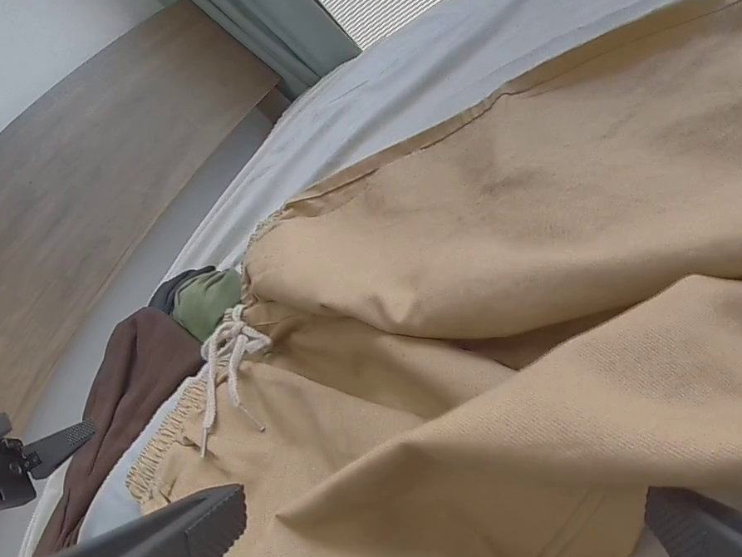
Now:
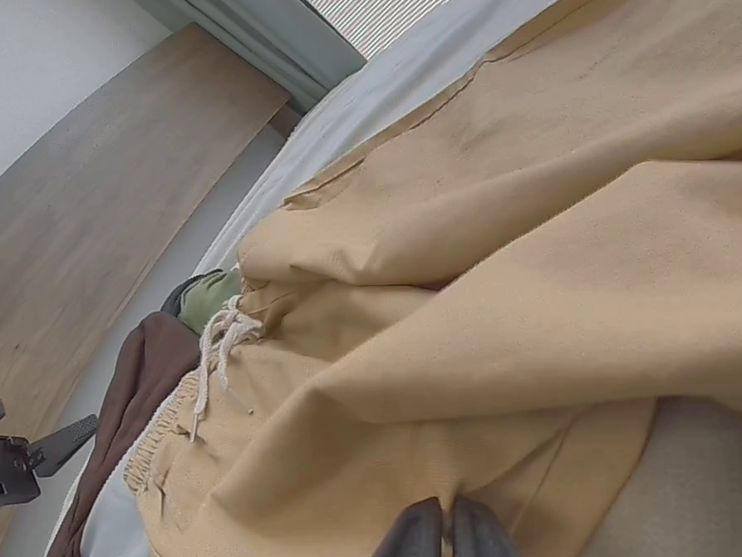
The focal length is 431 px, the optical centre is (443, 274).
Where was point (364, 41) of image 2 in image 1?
[356, 27]
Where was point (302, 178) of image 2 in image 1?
[298, 175]
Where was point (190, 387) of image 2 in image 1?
[195, 397]
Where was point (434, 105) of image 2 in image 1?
[447, 128]
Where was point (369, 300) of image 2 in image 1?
[402, 348]
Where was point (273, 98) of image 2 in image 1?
[263, 80]
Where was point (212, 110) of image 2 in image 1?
[200, 89]
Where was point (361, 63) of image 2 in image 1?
[354, 52]
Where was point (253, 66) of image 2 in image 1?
[244, 46]
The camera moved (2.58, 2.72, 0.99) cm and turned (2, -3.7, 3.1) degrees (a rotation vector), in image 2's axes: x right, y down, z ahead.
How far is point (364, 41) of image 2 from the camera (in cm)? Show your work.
In image 1: (356, 27)
Lens distortion: too large to triangulate
Depth by eye ≈ 117.2 cm
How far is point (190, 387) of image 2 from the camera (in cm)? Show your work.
In image 1: (195, 397)
Lens distortion: too large to triangulate
Depth by eye ≈ 28.3 cm
